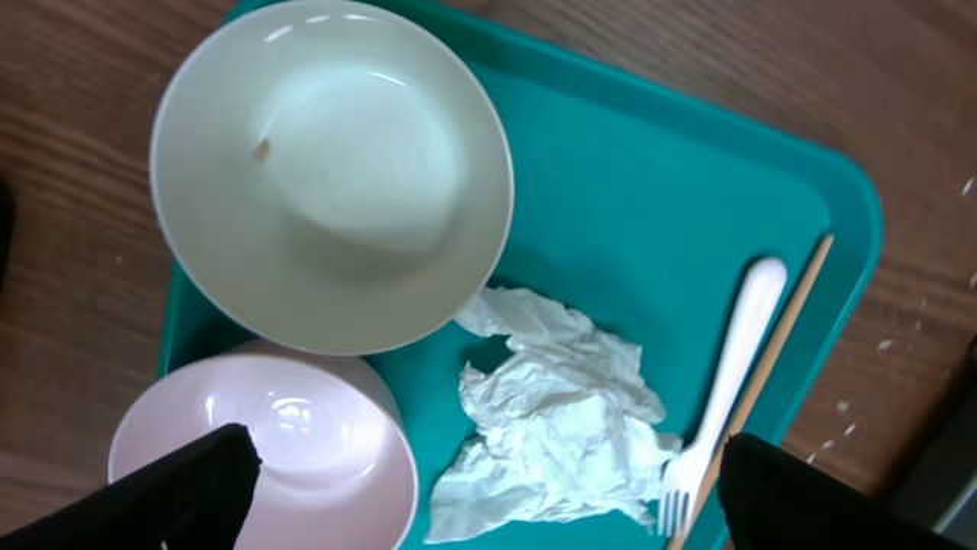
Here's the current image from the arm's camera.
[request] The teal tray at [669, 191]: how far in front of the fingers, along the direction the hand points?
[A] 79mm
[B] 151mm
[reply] B
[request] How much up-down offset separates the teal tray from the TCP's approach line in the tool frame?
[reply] Up by 7mm
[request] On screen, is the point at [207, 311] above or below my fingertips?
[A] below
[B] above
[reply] B
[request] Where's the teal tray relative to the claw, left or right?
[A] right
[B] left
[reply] A
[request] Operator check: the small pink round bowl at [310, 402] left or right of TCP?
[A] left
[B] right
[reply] A
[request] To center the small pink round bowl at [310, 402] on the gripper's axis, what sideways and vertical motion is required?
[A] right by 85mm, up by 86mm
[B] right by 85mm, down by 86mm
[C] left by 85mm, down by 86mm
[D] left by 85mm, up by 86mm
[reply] C
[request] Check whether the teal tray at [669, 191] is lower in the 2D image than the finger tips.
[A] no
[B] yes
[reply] A
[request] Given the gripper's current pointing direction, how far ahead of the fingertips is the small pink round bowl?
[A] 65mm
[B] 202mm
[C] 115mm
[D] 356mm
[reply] C
